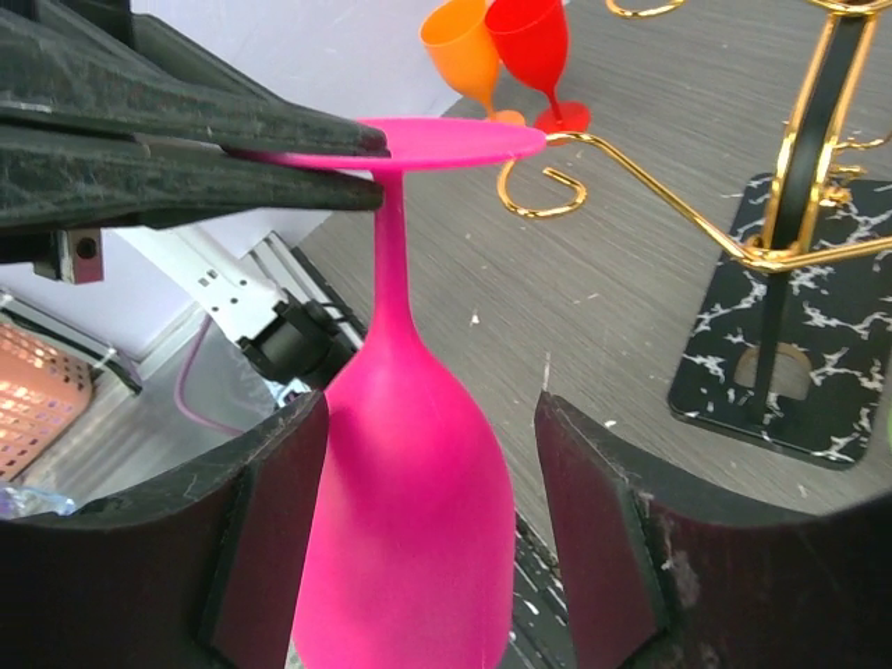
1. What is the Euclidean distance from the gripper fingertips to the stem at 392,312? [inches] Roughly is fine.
1 inch
